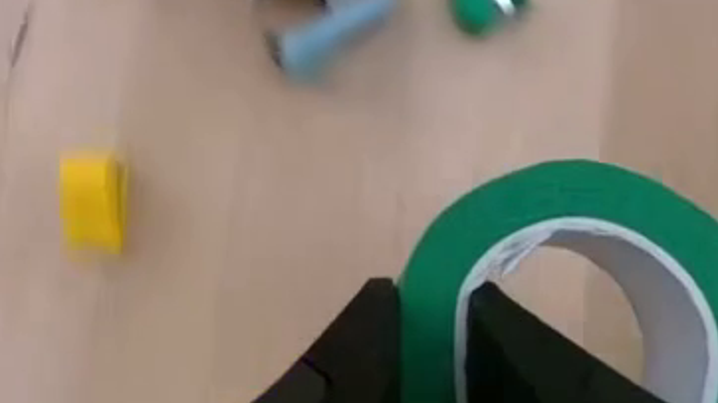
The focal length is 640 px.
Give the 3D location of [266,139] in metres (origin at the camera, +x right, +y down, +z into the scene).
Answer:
(-0.036, -0.024, 0.257)

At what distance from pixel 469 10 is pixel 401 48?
1.20 inches

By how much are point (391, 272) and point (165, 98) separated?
0.375ft

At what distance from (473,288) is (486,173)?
157 millimetres

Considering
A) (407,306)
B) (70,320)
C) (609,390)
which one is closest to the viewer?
(609,390)

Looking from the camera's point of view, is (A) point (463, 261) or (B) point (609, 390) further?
(A) point (463, 261)

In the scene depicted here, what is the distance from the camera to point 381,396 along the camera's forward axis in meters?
0.068

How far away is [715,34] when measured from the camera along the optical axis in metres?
0.253

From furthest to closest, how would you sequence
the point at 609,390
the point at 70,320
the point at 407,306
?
the point at 70,320, the point at 407,306, the point at 609,390

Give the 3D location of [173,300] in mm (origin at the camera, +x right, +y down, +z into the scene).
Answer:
(-72, 38, 251)

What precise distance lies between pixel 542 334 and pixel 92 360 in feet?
0.703

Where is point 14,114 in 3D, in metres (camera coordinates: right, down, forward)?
(-0.139, -0.035, 0.262)

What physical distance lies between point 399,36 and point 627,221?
0.171 metres

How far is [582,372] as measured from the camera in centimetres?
7.1

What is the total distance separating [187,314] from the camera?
0.250m

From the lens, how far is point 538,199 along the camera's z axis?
10.5 centimetres

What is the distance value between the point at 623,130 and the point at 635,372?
9.3 centimetres

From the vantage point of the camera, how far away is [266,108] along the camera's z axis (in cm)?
25.8

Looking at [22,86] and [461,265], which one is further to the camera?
[22,86]

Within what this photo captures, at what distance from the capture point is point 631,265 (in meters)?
0.112

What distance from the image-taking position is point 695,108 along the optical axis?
0.251m

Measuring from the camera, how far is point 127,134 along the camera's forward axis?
0.850 feet
